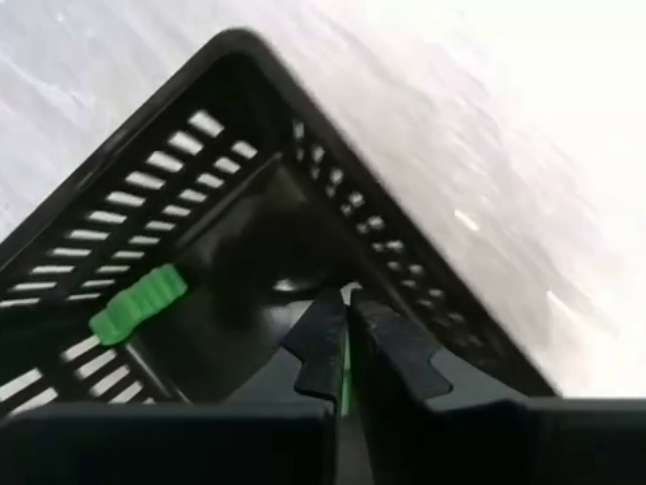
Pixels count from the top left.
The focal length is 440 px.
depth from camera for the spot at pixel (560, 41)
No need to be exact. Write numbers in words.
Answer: thirteen centimetres
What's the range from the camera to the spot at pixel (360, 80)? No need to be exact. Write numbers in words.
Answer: fourteen centimetres
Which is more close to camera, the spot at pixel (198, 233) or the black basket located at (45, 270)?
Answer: the black basket located at (45, 270)
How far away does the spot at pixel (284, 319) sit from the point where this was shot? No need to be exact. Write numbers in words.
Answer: fourteen centimetres
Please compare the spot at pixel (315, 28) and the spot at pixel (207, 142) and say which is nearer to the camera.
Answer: the spot at pixel (207, 142)
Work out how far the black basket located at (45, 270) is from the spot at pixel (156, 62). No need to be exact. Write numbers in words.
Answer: eight centimetres
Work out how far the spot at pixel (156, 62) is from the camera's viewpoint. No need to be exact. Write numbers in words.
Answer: fourteen centimetres
